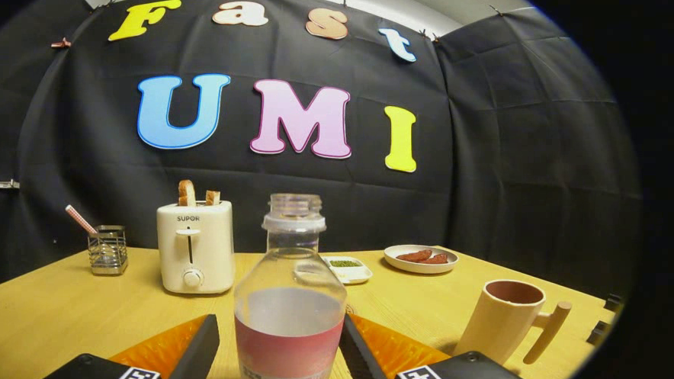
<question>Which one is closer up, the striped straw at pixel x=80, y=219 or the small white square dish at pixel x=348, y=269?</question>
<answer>The striped straw</answer>
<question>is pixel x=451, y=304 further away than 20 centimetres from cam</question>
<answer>Yes</answer>
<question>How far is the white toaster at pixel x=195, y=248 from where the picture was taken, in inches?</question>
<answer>12.6 inches</answer>
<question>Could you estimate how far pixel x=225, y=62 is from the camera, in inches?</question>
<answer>27.0 inches</answer>
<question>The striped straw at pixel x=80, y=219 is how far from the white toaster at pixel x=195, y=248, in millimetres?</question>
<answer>256 millimetres</answer>
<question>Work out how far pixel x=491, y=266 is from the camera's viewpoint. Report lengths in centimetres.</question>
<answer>57.3 centimetres</answer>
